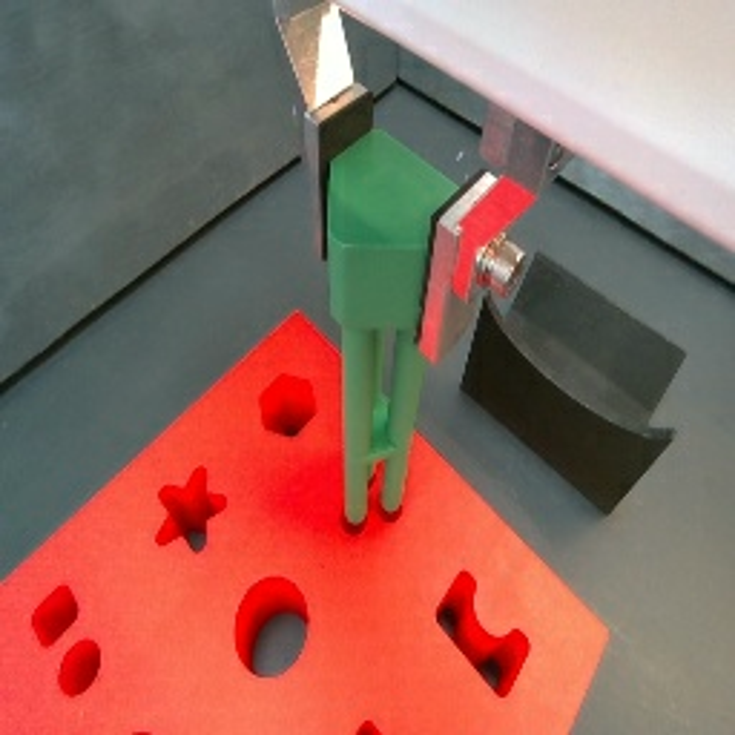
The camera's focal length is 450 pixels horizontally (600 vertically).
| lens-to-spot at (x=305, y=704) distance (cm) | 20 |
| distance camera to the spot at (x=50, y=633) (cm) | 22 |
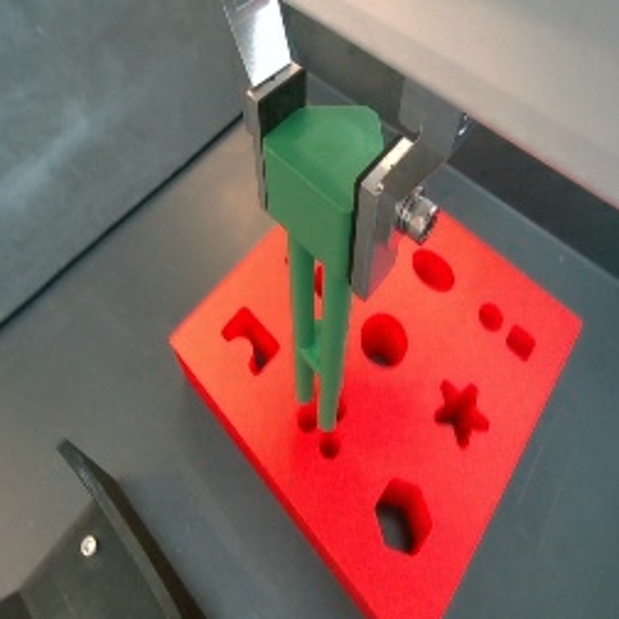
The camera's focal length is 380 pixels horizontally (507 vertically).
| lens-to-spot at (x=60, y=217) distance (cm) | 37 |
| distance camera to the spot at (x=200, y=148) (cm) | 44 |
